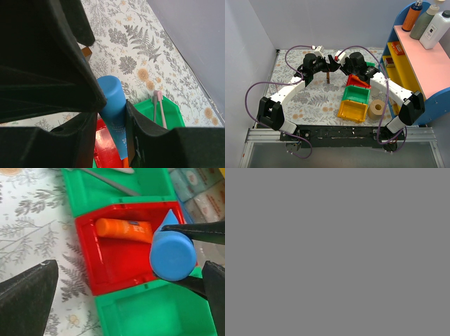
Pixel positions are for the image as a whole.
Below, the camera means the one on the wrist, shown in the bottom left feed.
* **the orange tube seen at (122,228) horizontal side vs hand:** left
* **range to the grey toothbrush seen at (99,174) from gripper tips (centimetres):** 30.2
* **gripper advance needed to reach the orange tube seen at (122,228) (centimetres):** 17.8
